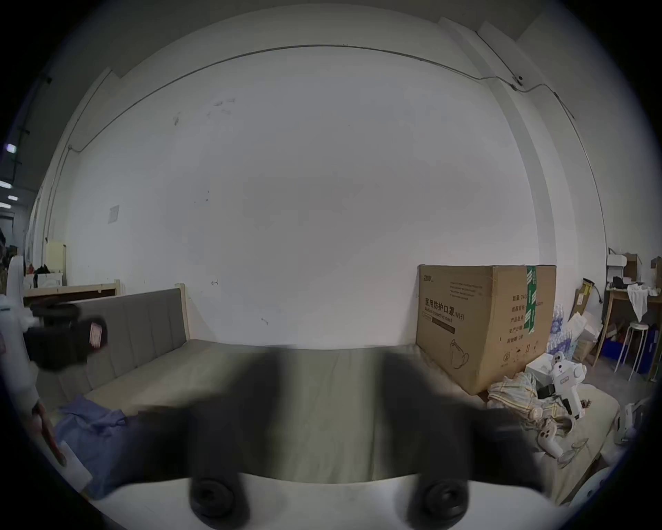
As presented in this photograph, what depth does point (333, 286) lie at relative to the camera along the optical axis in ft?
3.55

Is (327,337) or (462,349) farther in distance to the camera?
(327,337)

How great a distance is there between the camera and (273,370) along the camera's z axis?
31.50 inches

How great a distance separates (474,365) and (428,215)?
0.87m

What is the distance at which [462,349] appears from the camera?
62.5 cm

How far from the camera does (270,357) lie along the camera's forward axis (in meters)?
0.93

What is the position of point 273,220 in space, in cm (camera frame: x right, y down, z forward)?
(-33.3, -26.0, 107.9)

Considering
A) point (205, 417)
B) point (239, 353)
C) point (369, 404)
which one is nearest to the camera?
point (205, 417)

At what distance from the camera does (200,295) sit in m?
1.08

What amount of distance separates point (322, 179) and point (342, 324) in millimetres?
850

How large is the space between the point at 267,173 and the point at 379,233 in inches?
30.28

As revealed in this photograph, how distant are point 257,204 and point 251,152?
38.4 cm

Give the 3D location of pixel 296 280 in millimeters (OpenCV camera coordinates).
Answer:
(-192, 82, 1081)

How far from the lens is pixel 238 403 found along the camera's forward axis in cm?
52.3

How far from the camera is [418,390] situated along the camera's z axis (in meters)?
0.61

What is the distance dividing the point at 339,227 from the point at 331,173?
1.093 ft

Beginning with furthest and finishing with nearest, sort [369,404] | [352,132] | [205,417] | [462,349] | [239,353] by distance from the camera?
[352,132]
[239,353]
[462,349]
[369,404]
[205,417]

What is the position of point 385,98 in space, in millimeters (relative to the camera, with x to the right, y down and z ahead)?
(407, -1235, 1071)

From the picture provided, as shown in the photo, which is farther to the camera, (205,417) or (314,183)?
(314,183)

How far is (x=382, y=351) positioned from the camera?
3.313 ft

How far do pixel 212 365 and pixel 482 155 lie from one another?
7.313ft

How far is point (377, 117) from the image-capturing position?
107.4cm
